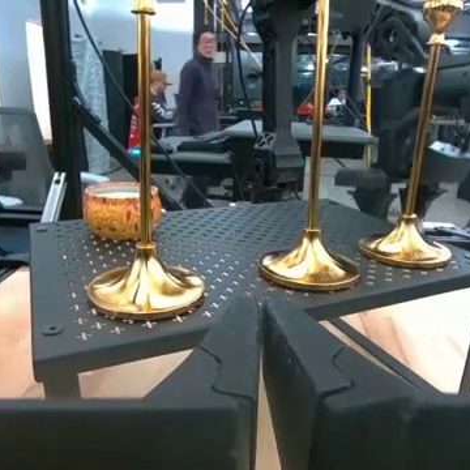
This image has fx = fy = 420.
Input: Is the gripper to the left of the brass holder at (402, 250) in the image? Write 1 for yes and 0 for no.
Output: 1
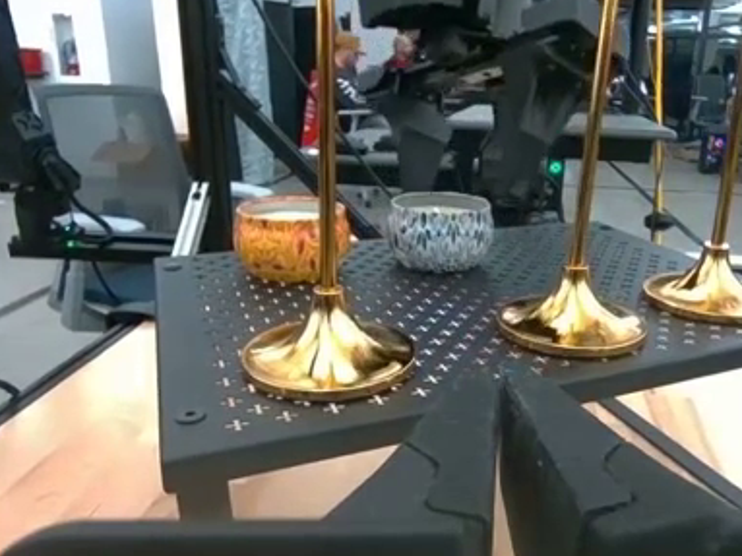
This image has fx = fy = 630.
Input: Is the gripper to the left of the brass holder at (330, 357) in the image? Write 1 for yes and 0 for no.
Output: 0
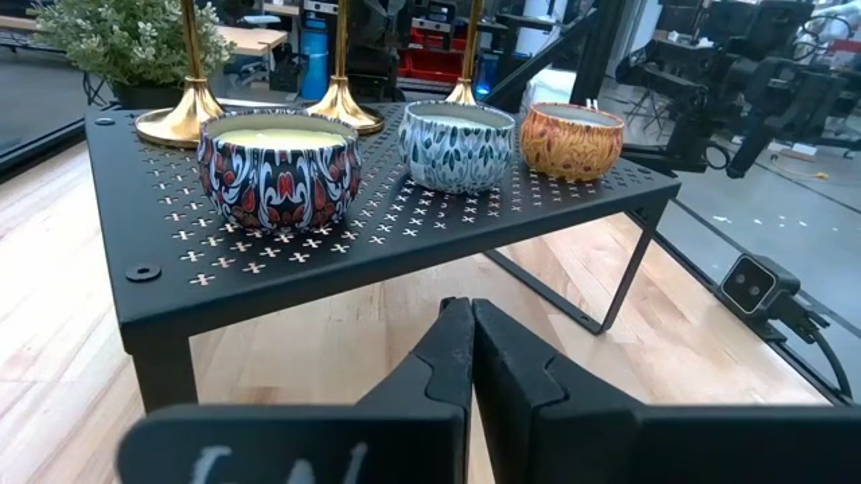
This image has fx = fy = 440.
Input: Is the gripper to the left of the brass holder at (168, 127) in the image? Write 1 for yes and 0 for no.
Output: 0
